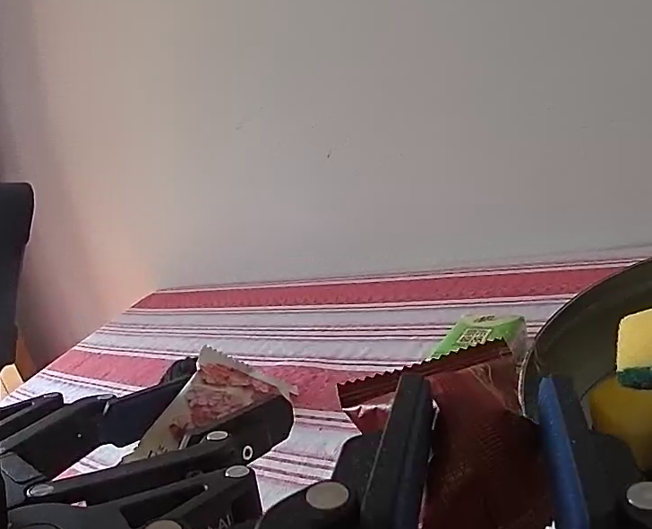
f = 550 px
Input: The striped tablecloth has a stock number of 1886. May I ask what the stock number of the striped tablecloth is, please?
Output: The stock number of the striped tablecloth is 1886.
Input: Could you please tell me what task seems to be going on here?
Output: Picking up packets from a table
Input: Using depth, how far is the point at (74, 128) from the snack wrapper at pixel (484, 482) (centimeters)? Number only.
Output: 85.6
Input: How far does the camera sit from the snack wrapper at pixel (484, 482) (centimeters)? Number only.
Output: 10.4
Input: Is the point at (99, 391) or is the point at (150, 131) the farther one from the camera?
Output: point at (150, 131)
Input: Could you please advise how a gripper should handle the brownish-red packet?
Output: Grip it gently by its sides so that the packet isn't crushed or torn.
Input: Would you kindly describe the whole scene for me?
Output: A table with a red and white striped cloth stands against a plain pale wall. On it are a few packets, including a brownish-red one and a pale one with a reddish pattern, along with a green item and a round dark container holding something yellow. Black gripper parts reach in from the bottom of the view.
